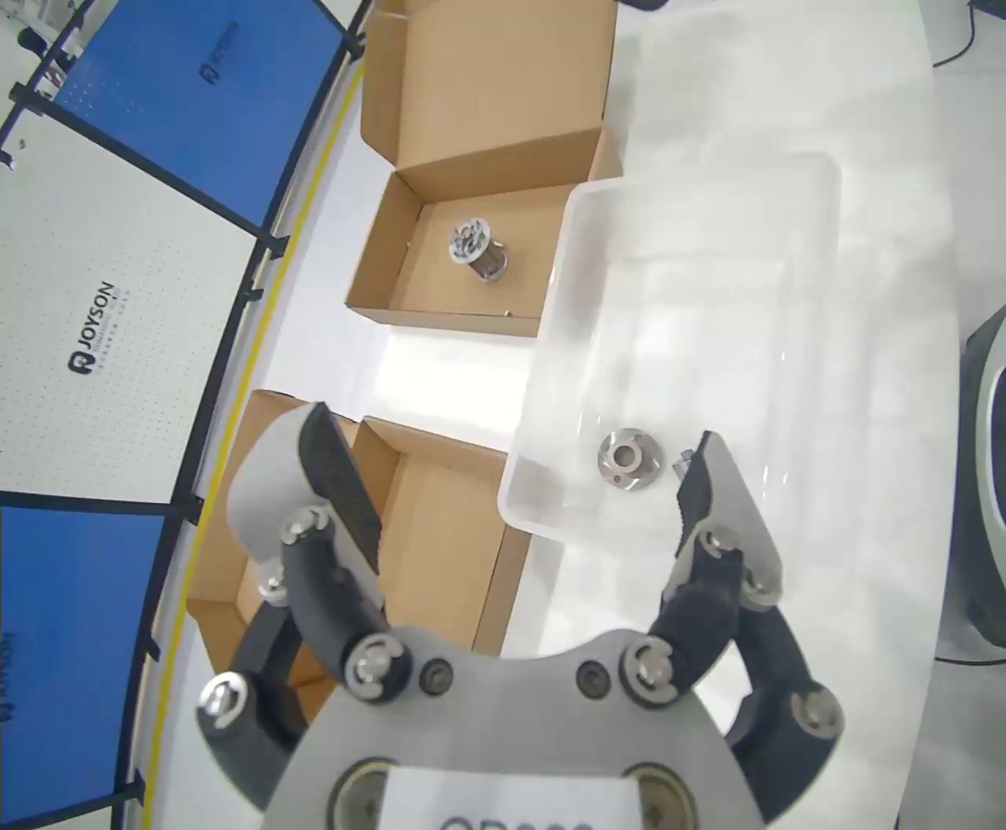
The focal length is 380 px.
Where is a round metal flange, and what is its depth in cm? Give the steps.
Location: (630, 459)
Endpoints: (601, 445), (660, 474)
Apparent size = √((660 - 601)² + (474 - 445)²) = 66 px
Physical size ≈ 5.6 cm
Distance = focal length × physical size / apparent size = 380 × 5.6 / 66 = 32.2 cm
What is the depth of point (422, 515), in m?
0.427
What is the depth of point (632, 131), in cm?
40.6
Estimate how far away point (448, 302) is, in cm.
48.0
